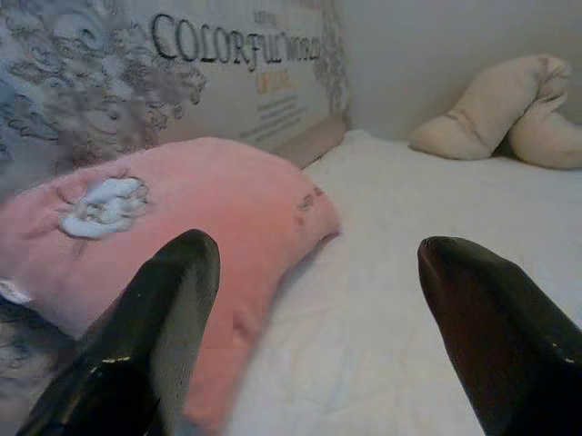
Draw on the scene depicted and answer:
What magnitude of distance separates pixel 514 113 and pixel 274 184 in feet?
2.909

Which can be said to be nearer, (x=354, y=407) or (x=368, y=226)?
(x=354, y=407)

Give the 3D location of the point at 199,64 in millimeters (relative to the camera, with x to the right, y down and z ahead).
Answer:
(-141, -231, 567)

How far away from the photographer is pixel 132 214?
34.2cm

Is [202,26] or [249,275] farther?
[202,26]

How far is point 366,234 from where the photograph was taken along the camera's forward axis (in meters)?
0.611

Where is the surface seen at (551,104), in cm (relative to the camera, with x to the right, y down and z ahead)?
(71.4, -30.3, 101.1)

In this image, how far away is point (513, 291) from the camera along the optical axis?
0.069 m

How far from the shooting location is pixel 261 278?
0.345m

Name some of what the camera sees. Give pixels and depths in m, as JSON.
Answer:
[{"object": "pillow", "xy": [214, 195], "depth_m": 0.389}]

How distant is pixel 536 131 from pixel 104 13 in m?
1.058

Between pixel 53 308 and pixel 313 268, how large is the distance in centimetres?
30.9

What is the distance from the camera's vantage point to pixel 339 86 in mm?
1234

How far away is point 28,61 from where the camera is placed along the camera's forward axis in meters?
0.338

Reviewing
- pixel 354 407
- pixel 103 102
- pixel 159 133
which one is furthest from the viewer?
pixel 159 133

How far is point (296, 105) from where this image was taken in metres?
0.913

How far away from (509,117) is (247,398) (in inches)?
41.36

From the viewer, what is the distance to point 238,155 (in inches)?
19.50
